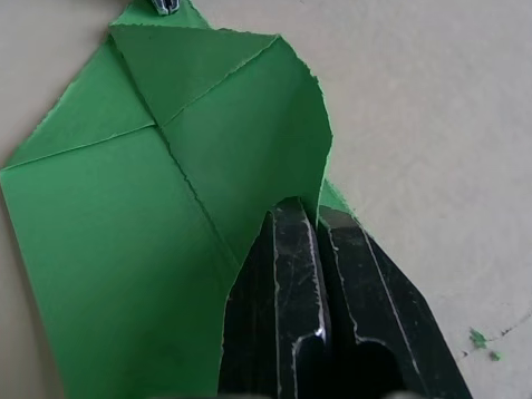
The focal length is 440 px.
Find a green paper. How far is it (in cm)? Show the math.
Location: (139, 192)
Opposite edges: (55, 356), (280, 38)
Size in the image = sqrt((280 - 55)**2 + (356 - 38)**2) = 390 px
Real size ~ 9.2 cm
Depth = focal length * real size / size in the image = 440 * 9.2 / 390 = 10.4 cm
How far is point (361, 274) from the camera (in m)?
0.069
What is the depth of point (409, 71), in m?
0.133
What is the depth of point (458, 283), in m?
0.099
